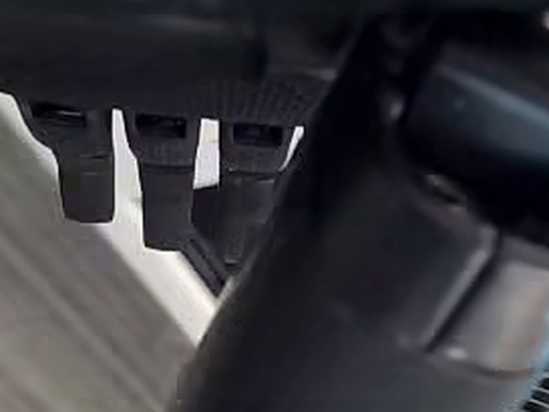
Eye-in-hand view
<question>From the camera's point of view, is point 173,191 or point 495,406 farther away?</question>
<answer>point 173,191</answer>
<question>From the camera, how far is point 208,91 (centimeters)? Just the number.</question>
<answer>7.3</answer>
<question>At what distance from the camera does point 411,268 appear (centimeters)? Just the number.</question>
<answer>5.4</answer>
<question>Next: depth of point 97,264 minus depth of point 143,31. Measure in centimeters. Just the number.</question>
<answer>70.1</answer>
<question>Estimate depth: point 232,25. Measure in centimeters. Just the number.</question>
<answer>5.7</answer>
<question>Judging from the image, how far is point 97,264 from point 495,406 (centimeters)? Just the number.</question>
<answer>74.2</answer>
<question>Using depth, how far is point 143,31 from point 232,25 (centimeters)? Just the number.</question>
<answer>0.8</answer>
